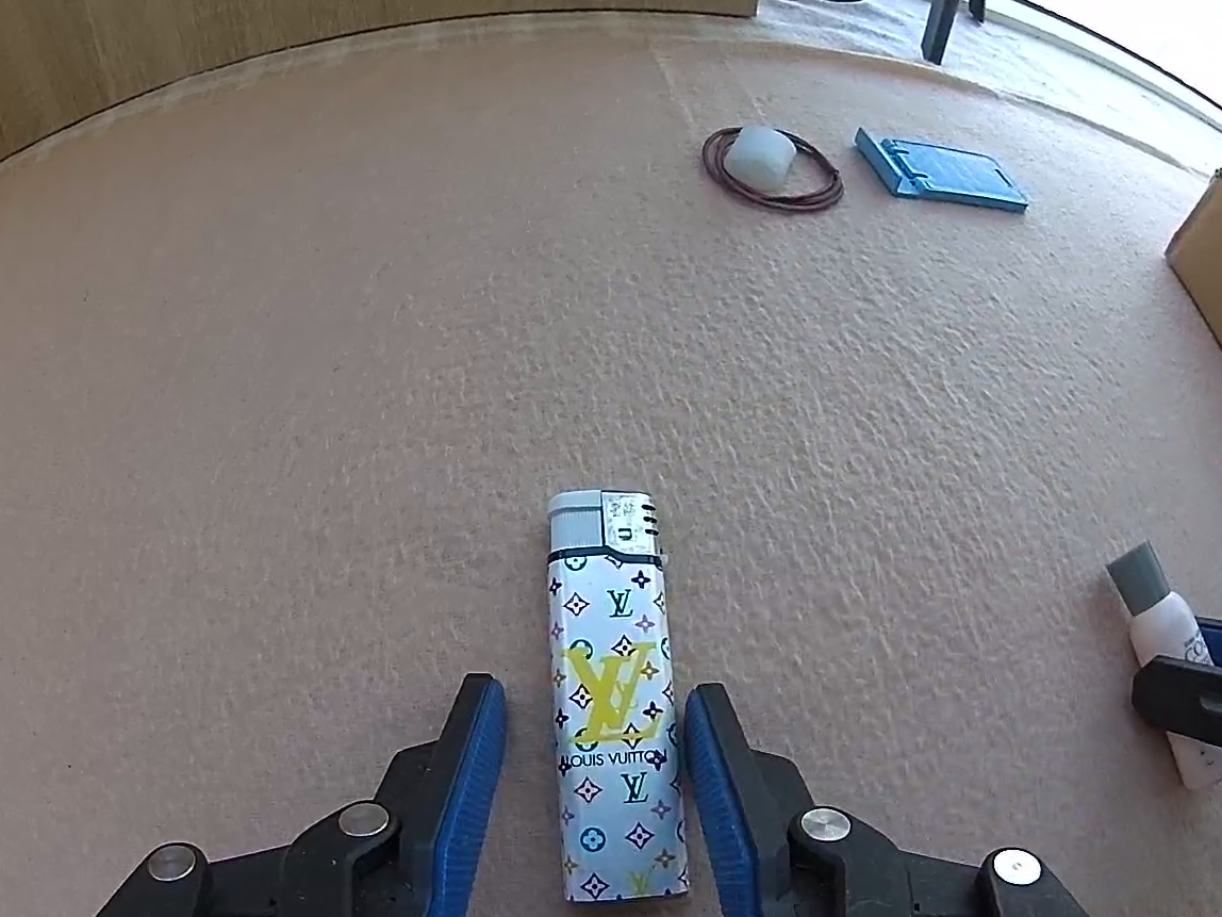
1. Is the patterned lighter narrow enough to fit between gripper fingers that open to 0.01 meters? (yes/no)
No.
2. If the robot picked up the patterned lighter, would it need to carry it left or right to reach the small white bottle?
right
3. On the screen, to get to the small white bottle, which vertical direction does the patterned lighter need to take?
up
